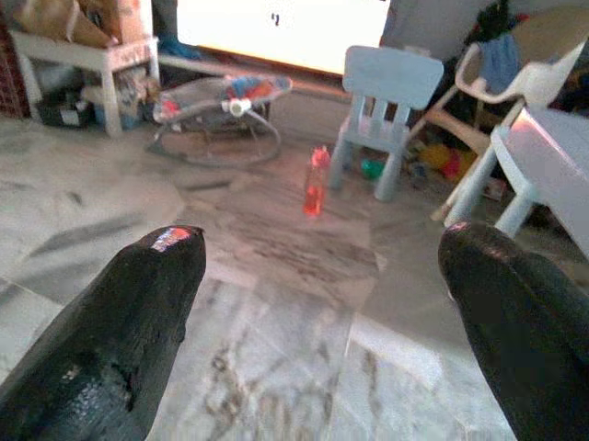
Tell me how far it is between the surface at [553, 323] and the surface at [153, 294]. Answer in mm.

Approx. 71 millimeters

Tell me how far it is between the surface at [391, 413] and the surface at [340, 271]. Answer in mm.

Approx. 480 millimeters

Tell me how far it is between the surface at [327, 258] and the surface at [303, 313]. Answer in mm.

Approx. 271 millimeters

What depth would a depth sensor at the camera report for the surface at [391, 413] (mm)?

Approx. 886 millimeters

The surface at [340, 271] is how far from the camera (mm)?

Approx. 1265 millimeters

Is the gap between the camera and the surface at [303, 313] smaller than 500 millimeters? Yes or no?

No

